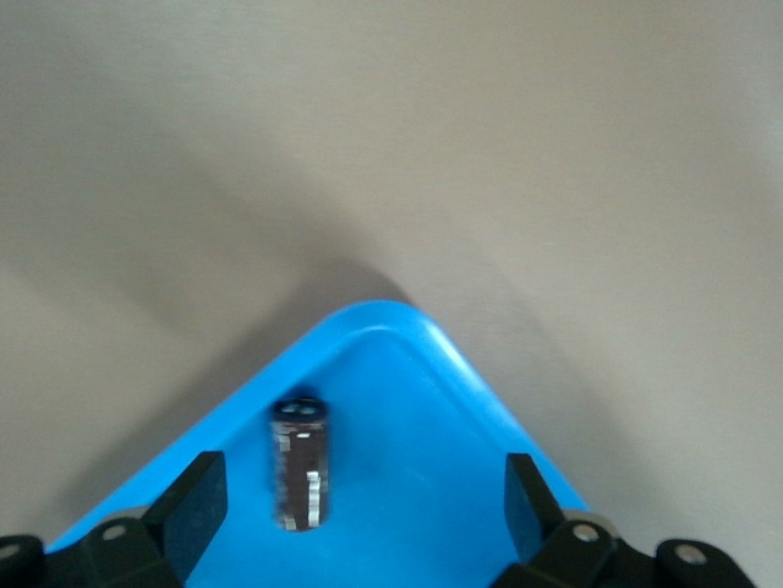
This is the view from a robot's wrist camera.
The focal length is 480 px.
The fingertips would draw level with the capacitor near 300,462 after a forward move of 6.0 centimetres.
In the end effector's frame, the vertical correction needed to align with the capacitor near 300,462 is 2.1 centimetres down.
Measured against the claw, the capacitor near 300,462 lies left.
